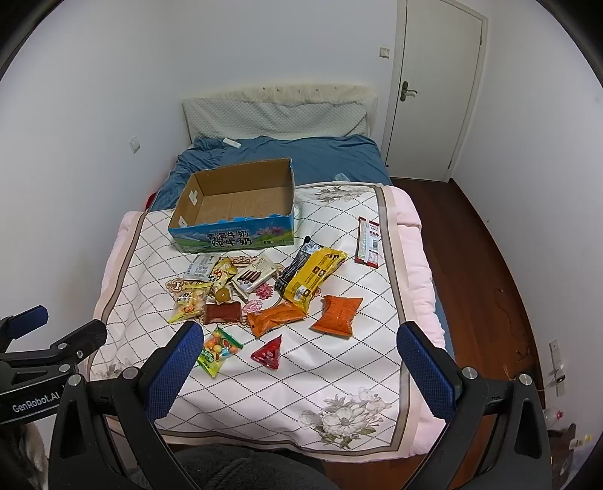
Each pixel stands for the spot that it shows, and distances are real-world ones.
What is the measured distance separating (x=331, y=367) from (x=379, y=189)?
0.51m

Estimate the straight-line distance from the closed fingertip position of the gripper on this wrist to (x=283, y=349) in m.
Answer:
0.35

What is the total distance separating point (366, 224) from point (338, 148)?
1205 mm

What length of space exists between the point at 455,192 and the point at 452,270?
3.714ft

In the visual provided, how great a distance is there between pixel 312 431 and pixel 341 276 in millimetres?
357

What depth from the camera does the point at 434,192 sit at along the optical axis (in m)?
2.02

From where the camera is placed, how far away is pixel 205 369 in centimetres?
41.9

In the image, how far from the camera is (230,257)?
623 millimetres

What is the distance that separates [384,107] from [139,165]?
187.4 centimetres

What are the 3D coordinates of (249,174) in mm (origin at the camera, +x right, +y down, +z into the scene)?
(-160, -260, 707)

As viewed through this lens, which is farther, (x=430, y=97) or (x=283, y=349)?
(x=430, y=97)

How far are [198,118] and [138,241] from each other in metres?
1.44

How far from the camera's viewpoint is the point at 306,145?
161.9 cm

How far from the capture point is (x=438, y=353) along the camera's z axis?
0.08 meters

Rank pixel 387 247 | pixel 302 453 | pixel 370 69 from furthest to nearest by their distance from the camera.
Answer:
pixel 370 69
pixel 387 247
pixel 302 453

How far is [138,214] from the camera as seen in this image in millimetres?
698

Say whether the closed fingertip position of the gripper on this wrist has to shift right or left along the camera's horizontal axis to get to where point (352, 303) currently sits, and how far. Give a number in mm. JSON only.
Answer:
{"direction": "right", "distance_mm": 111}

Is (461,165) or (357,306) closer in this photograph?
(357,306)

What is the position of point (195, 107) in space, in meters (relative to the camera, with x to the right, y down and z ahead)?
(-0.848, -1.199, 1.476)

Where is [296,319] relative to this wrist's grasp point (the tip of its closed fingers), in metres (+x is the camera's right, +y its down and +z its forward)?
(-0.008, 0.098, 0.346)

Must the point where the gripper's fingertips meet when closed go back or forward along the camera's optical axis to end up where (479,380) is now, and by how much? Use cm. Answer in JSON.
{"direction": "back", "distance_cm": 7.1}

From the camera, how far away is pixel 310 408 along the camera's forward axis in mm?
409

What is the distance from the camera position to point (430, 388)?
73mm

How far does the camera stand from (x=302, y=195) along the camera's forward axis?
72.5 cm

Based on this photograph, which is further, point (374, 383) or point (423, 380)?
point (374, 383)

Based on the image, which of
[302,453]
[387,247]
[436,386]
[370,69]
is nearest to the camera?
[436,386]

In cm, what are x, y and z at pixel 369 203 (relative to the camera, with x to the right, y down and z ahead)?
(19.8, -14.5, 62.7)
